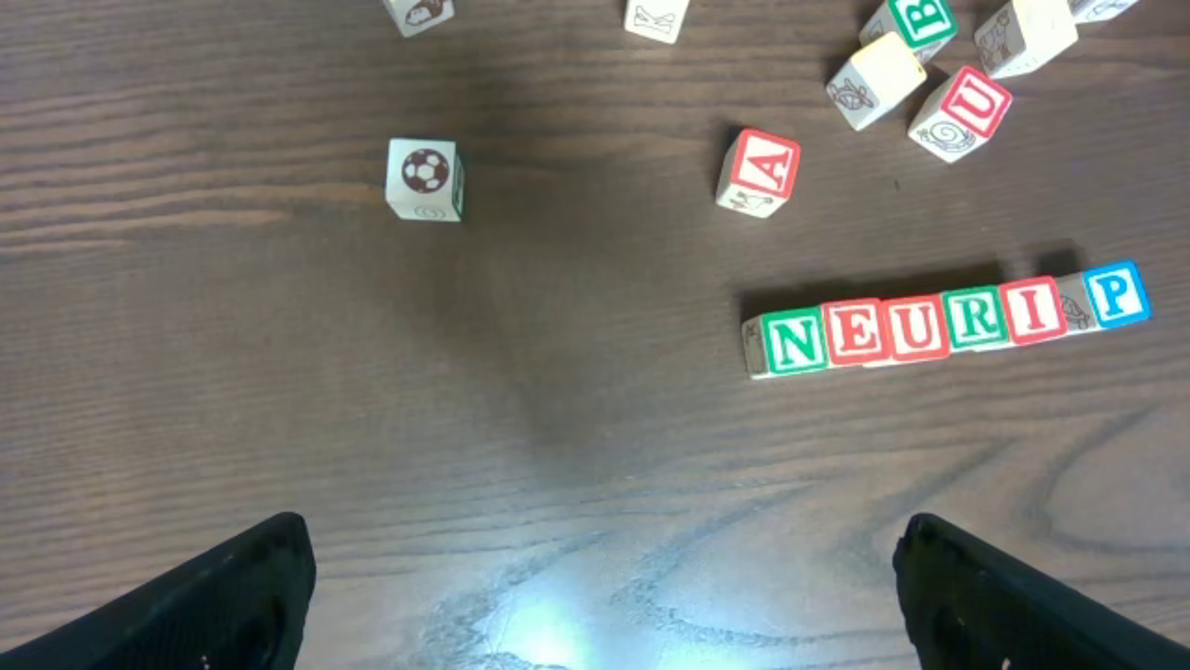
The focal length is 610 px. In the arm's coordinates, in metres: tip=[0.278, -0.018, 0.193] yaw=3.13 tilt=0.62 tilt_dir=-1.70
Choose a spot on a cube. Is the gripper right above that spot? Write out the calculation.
Cube: at (878, 77)
Where the gripper would land: (562, 468)
Offset right in the image ≈ 0.152 m
Offset up in the image ≈ 0.193 m
Image right, in the arm's axes = (cos(yaw), sin(yaw)) = (cos(3.13), sin(3.13)) = (-1.000, 0.012)
Image up, in the arm's axes = (-sin(yaw), cos(yaw)) = (-0.012, -1.000)
Move = offset right * image right + offset up * image up = 0.152 * (-1.000, 0.012) + 0.193 * (-0.012, -1.000) = (-0.154, -0.191) m
New position = tip + move = (0.278, -0.018) + (-0.154, -0.191) = (0.124, -0.209) m
Distance to move = sqrt((-0.154)^2 + (-0.191)^2) = 0.245 m
Lined up (within 0.02 m)? 0.245 >= 0.02, so no
